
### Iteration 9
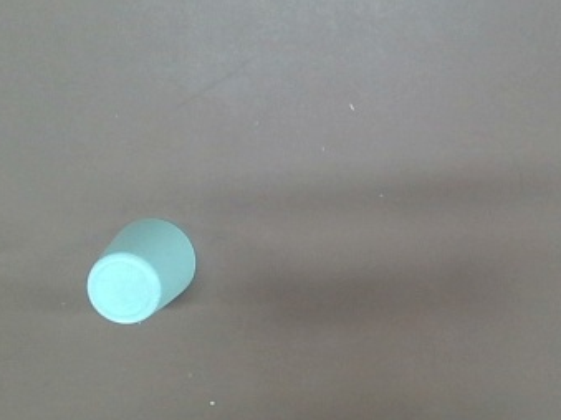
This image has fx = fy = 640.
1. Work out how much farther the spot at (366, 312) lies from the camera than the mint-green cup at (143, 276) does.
~81 mm

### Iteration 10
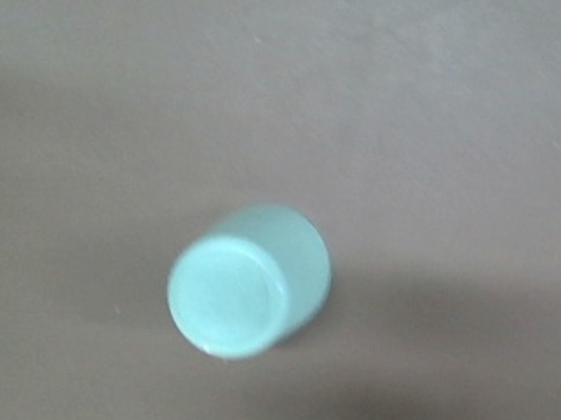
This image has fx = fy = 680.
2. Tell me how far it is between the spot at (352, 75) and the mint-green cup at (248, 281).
~137 mm
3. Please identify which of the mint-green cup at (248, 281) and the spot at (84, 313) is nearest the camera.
the mint-green cup at (248, 281)

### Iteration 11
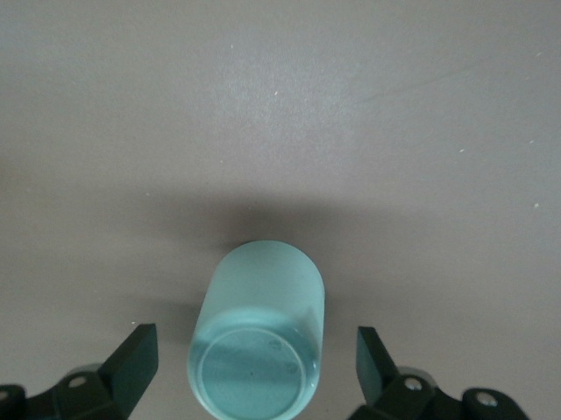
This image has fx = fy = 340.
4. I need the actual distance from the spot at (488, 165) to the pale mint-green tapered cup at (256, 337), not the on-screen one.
~174 mm
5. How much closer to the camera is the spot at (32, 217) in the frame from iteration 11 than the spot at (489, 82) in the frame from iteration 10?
145 mm
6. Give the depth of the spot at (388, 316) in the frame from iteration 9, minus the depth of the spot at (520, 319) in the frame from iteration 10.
203 mm
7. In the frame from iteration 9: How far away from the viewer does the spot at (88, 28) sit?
~542 mm
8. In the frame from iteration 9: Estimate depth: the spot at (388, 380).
~582 mm
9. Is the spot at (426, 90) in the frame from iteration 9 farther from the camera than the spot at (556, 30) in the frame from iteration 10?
yep
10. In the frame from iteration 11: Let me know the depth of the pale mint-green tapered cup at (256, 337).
~135 mm
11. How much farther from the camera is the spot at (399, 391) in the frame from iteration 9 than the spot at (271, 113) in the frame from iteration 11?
379 mm
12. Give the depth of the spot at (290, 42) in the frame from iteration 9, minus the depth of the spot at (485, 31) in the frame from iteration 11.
335 mm
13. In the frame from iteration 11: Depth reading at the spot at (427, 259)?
~217 mm
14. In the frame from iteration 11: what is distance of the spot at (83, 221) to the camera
~216 mm
